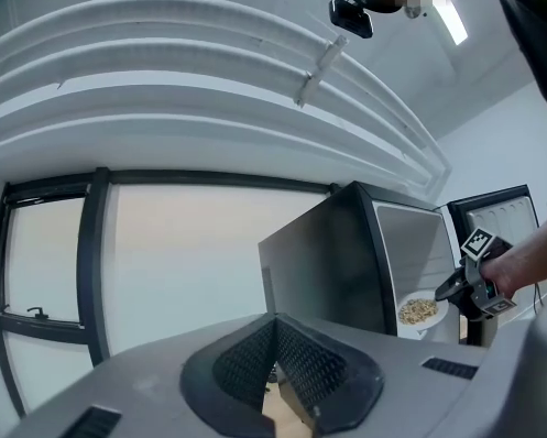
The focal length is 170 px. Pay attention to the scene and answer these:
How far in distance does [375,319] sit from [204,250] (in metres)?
0.854

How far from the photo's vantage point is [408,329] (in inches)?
9.25

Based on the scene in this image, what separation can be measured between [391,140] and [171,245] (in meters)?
1.781

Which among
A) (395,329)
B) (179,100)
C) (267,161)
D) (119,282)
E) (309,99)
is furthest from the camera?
(267,161)

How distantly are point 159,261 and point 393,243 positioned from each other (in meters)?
1.016

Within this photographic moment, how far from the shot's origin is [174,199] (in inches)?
34.52

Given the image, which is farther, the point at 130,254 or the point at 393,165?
the point at 393,165

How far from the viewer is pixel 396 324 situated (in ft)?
0.449

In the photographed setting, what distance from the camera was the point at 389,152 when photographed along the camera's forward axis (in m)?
1.369

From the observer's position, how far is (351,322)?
0.170 m

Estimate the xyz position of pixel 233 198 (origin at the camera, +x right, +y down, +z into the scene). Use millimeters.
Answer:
(-247, -129, 1026)

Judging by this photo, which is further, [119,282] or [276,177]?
[276,177]

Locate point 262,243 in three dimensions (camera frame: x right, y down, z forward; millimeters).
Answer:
(-29, 65, 434)

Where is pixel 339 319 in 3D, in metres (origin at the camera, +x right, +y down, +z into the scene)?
(0.087, 0.131, 0.188)

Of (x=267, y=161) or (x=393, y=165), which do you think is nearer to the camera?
(x=267, y=161)

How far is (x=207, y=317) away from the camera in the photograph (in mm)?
726

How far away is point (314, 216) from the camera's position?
0.798ft

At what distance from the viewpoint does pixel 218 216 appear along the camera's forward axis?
948 mm

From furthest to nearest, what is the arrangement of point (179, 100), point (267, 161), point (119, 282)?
point (267, 161) → point (179, 100) → point (119, 282)

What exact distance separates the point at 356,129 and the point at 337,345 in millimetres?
1466

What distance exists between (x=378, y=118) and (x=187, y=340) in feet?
4.659

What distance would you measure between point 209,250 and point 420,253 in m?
0.909

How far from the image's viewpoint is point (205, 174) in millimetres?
973
